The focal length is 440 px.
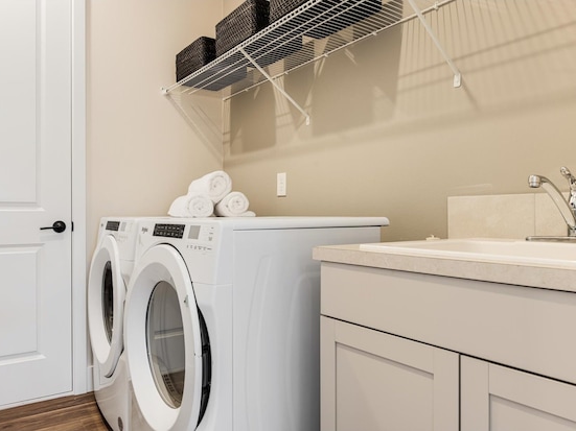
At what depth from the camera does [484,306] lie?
81cm

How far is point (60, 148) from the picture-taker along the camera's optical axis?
7.19 feet

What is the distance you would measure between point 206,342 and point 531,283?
81 centimetres

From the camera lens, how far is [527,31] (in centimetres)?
129

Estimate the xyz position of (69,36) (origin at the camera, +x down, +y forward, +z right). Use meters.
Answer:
(-0.92, 2.23, -1.12)

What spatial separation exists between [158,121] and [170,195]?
0.43 meters

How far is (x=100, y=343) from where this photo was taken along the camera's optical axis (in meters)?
1.99

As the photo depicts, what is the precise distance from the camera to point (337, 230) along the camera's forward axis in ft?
4.80

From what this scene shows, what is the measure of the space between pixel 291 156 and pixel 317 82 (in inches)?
15.0

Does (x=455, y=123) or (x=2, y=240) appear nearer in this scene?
(x=455, y=123)

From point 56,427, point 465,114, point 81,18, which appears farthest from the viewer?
point 81,18

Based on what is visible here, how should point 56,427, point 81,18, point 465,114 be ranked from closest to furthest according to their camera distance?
1. point 465,114
2. point 56,427
3. point 81,18

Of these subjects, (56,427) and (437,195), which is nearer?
(437,195)

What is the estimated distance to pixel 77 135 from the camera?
224 centimetres

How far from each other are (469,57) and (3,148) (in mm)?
2034

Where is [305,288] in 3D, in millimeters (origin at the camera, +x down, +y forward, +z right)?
(228, 1379, 55)

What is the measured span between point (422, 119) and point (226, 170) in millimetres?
1469

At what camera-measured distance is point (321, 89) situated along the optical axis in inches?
80.5

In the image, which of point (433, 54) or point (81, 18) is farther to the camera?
point (81, 18)

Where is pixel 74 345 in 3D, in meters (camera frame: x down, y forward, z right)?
(0.67, 2.22, -1.09)

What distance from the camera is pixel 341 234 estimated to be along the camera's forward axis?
4.83 feet

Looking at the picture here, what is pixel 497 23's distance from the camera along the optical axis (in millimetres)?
1364

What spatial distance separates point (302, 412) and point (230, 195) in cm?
97
